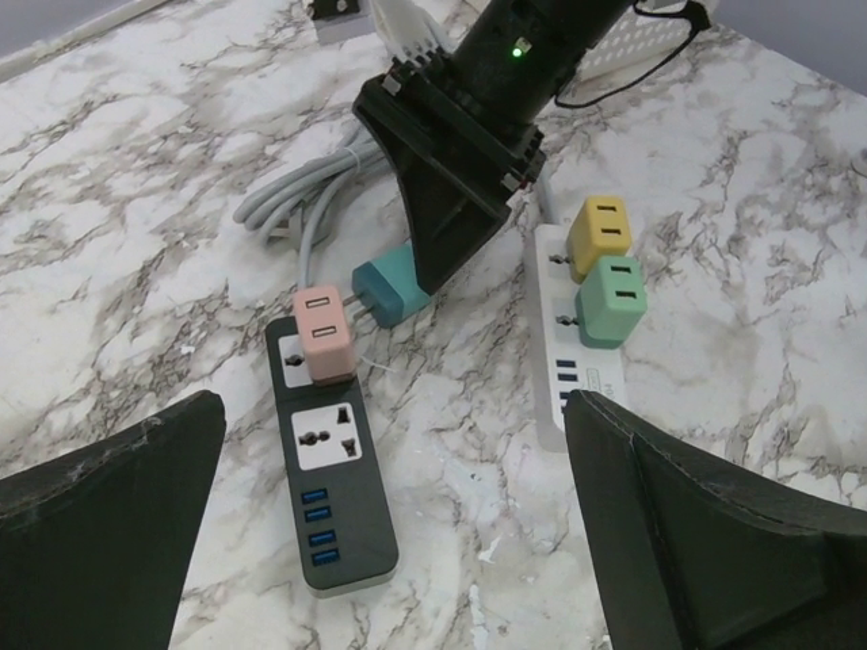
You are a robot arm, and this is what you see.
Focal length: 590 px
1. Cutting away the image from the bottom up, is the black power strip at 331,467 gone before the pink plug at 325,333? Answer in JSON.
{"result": "yes"}
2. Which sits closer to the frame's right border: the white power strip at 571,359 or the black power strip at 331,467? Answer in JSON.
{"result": "the white power strip"}
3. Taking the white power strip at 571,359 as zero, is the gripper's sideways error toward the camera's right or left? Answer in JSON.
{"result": "left"}
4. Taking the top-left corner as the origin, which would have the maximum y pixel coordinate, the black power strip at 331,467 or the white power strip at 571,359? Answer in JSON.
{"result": "the black power strip"}
